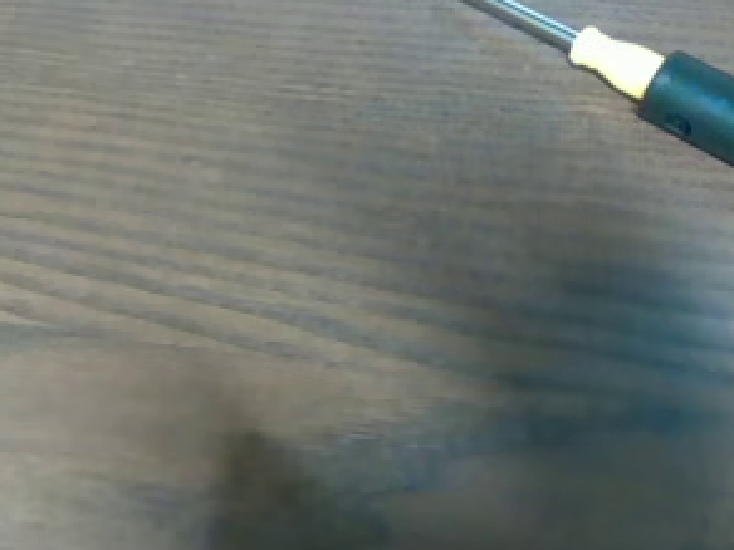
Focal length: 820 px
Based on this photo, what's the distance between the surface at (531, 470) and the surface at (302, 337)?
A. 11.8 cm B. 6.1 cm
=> B
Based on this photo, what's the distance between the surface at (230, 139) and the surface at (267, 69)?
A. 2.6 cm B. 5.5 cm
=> A
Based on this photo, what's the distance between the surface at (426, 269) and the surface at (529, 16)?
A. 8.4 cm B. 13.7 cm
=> A
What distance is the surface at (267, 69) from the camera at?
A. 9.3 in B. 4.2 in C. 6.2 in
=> A
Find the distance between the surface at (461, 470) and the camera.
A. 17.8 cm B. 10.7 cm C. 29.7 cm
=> A
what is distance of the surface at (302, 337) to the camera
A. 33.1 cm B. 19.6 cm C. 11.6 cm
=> B
